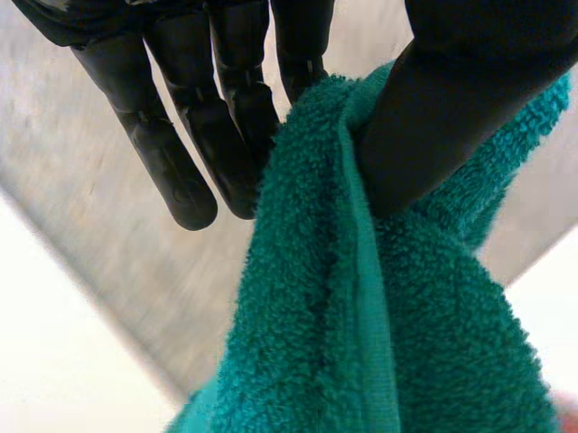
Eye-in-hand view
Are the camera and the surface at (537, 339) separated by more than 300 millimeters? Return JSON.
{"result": true}
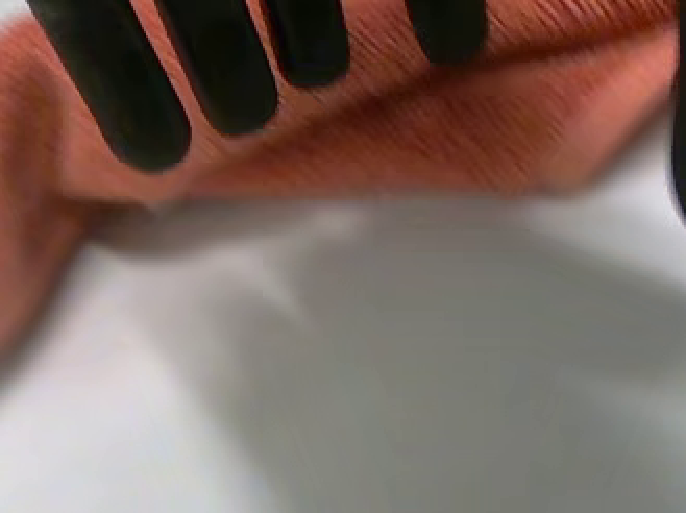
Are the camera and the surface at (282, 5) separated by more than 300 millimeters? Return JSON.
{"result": false}
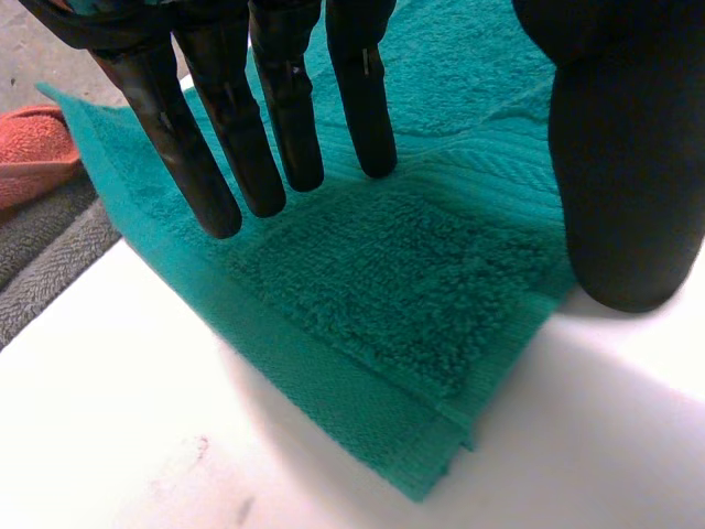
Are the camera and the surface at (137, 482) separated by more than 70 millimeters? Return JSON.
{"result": true}
